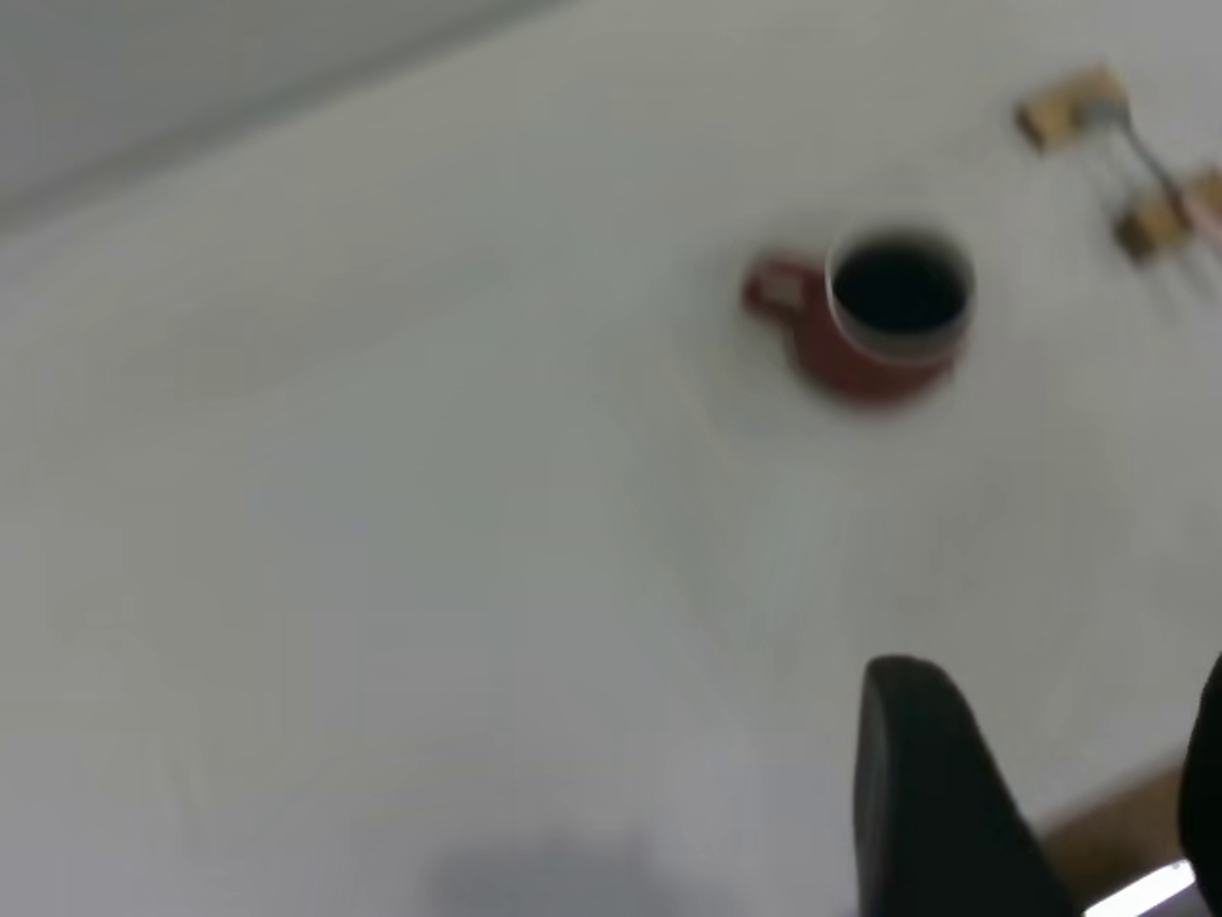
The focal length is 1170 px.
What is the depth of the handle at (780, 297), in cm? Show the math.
Real size ≈ 3.7 cm
Opposite edges: (771, 319), (798, 258)
Apparent size = √((798 - 771)² + (319 - 258)²) = 67 px
Depth = focal length × real size / apparent size = 1170 × 3.7 / 67 = 64.6 cm
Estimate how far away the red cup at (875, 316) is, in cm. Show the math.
Real size ≈ 10.2 cm
Opposite edges: (792, 339), (973, 291)
Apparent size = √((973 - 792)² + (339 - 291)²) = 187 px
Depth = focal length × real size / apparent size = 1170 × 10.2 / 187 = 63.8 cm
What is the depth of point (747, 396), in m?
0.67
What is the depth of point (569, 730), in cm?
61.5
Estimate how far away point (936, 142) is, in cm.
71.5
